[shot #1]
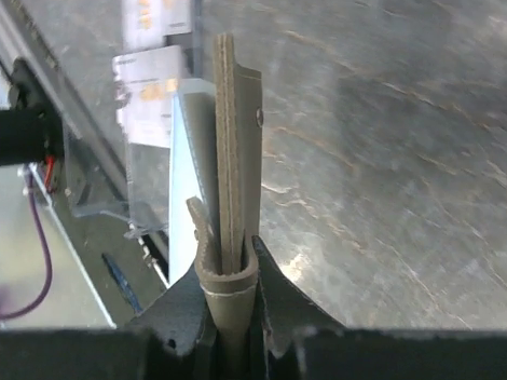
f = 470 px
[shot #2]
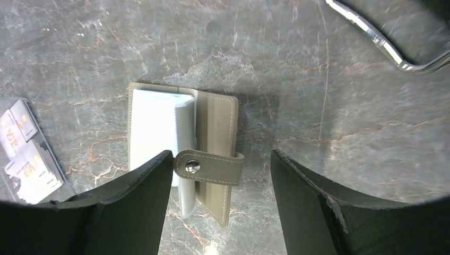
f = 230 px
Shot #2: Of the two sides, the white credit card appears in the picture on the left.
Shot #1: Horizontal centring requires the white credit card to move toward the right.
